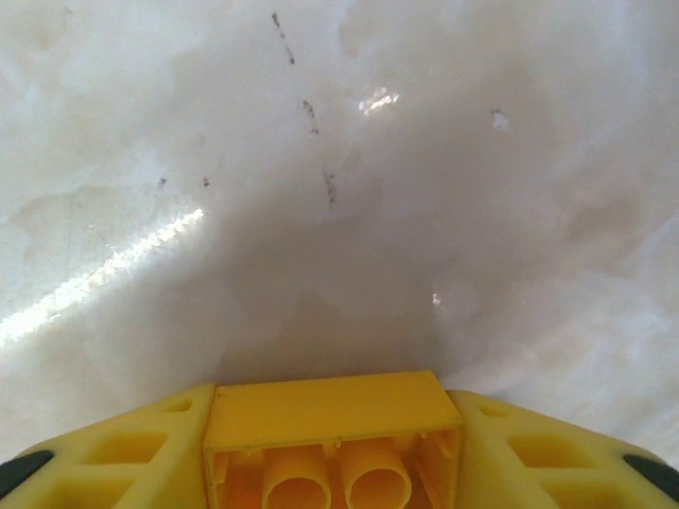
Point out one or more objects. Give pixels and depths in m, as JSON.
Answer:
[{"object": "small yellow-orange plastic brick", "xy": [334, 407], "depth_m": 0.082}]

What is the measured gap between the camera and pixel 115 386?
91 millimetres

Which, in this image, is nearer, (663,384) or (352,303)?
(352,303)

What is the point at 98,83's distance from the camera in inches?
2.99

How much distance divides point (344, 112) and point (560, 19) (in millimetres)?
50

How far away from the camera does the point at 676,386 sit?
0.387 feet

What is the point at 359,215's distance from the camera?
0.296 feet

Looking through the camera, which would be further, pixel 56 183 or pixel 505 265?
pixel 505 265

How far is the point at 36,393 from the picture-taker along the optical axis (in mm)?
88

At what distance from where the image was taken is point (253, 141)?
0.272 feet

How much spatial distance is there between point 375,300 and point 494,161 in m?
0.041

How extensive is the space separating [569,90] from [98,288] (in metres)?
0.109

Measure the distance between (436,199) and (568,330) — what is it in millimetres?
51

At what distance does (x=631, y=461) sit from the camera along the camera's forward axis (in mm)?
62

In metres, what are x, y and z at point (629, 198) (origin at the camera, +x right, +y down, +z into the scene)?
(0.072, -0.014, 0.100)

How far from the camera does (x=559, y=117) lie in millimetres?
92

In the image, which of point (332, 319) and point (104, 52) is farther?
point (332, 319)

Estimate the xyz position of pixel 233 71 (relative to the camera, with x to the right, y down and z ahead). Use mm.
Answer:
(-19, -36, 79)
